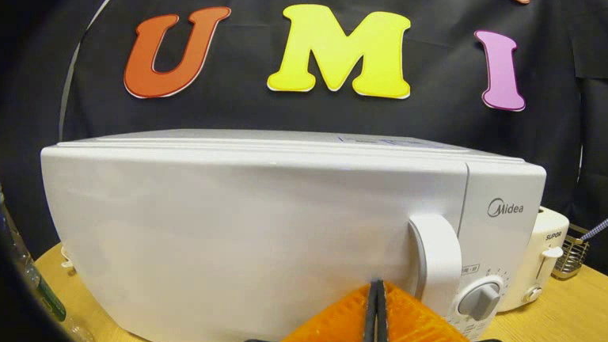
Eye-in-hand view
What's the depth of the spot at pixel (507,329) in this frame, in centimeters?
~17.7 centimeters
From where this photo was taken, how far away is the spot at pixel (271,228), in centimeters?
~12.1 centimeters
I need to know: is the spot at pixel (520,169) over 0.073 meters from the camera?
yep
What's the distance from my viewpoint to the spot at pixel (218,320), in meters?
~0.136 meters
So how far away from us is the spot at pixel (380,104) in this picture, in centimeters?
~53.2 centimeters
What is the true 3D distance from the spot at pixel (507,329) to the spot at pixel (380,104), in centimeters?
~54.2 centimeters
